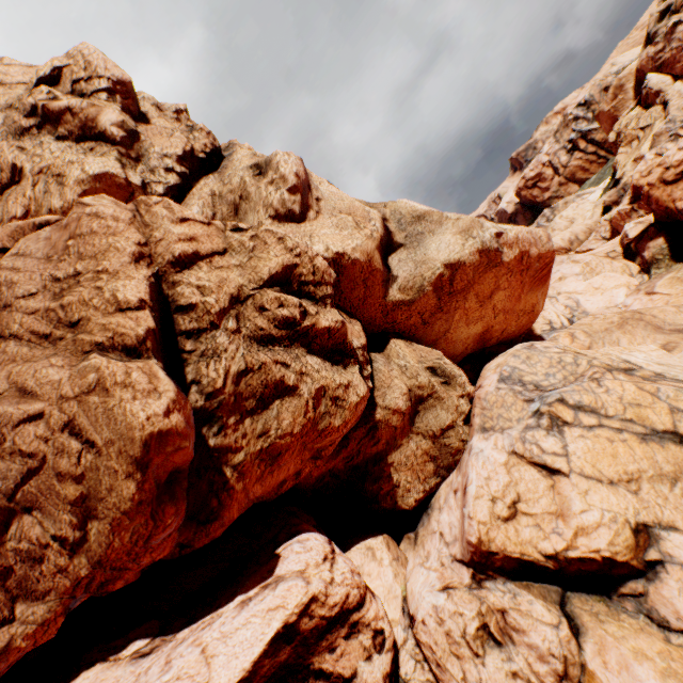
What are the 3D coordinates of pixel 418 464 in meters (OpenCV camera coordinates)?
(2.65, 4.22, 11.69)

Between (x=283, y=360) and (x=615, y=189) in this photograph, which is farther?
(x=615, y=189)

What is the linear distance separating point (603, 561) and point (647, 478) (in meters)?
2.26

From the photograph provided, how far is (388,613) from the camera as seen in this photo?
393 inches

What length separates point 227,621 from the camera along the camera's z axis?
24.0 feet

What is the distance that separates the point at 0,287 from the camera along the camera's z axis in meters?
7.34

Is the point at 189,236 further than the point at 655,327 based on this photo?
No

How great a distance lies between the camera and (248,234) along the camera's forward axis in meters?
9.04

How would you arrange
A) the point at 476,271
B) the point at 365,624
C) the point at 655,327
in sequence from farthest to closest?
1. the point at 655,327
2. the point at 476,271
3. the point at 365,624

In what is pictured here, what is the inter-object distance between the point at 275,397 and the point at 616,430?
27.9ft

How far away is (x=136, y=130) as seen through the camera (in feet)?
43.4

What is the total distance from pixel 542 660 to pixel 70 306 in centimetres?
1197

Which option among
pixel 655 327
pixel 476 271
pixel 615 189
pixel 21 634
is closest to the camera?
pixel 21 634

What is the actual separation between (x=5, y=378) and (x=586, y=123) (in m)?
96.2

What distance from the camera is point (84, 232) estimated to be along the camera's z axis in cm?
754

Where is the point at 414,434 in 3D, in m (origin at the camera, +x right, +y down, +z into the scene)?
(2.49, 3.17, 11.61)

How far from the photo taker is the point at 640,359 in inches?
468

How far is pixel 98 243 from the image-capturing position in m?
7.41

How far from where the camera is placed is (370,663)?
8438mm

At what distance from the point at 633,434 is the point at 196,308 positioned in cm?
1096

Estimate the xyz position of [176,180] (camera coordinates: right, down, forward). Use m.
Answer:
(-6.36, -6.19, 13.17)

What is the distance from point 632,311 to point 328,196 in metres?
12.8

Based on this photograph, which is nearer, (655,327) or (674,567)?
(674,567)
